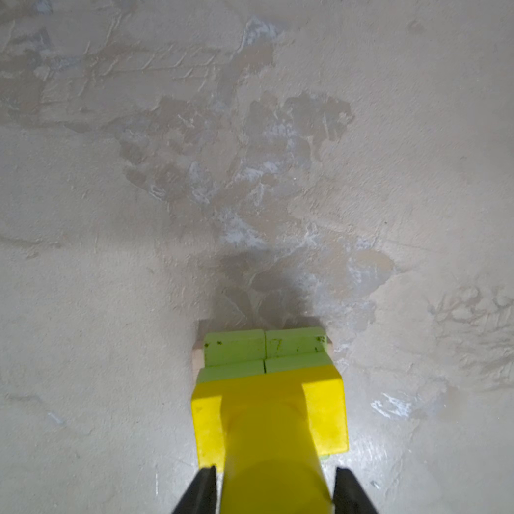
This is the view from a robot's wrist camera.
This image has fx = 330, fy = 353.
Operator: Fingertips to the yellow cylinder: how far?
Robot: 1.5 centimetres.
